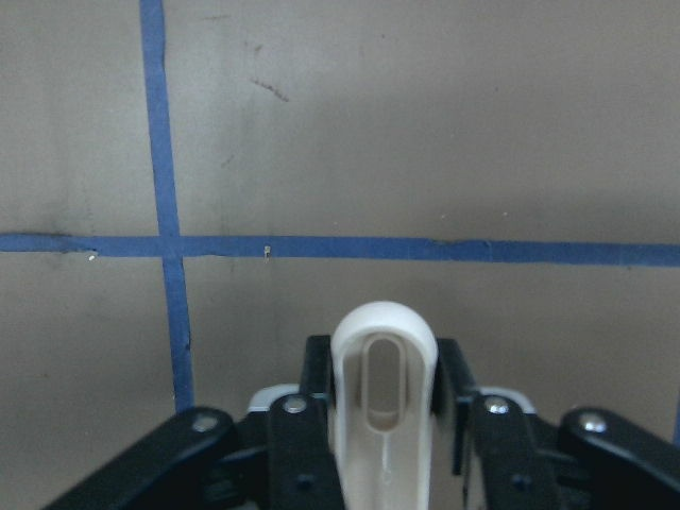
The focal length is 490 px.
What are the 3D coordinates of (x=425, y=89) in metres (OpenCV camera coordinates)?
(0.034, -0.068, 0.206)

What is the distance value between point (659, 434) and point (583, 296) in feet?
0.244

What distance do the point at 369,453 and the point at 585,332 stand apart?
0.382 feet

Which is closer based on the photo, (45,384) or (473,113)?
(473,113)

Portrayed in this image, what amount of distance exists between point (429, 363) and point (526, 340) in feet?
0.323

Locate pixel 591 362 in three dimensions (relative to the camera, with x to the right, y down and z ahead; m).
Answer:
(0.110, 0.049, 0.219)

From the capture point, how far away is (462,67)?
0.203m

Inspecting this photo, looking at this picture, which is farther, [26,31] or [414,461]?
[26,31]

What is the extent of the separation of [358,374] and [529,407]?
5.5 centimetres

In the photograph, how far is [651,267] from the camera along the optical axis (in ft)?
0.686

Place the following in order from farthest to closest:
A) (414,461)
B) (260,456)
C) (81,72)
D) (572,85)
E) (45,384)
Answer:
1. (45,384)
2. (81,72)
3. (572,85)
4. (414,461)
5. (260,456)

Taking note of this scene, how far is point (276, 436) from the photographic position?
0.095 metres

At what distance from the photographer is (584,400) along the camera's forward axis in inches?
8.77

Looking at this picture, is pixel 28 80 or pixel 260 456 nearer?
pixel 260 456

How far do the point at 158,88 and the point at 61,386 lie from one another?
157mm

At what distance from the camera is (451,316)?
0.222 meters

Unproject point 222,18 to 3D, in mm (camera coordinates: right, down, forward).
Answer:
(-52, -100, 209)

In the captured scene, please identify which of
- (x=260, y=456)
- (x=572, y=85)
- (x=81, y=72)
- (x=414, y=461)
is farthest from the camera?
(x=81, y=72)

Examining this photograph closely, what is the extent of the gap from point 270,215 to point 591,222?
0.139m

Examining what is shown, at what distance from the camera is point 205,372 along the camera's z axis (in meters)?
0.240

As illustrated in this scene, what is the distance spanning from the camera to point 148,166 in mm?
224

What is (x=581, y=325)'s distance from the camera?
0.217 m

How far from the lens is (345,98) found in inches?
8.26
